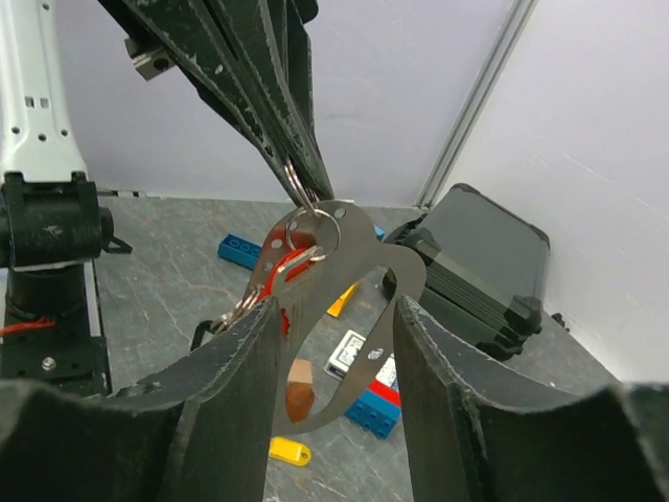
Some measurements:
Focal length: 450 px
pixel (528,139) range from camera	86 cm
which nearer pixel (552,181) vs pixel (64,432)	pixel (64,432)
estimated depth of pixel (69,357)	42 cm
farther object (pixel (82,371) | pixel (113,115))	pixel (113,115)
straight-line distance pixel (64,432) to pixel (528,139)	94 cm
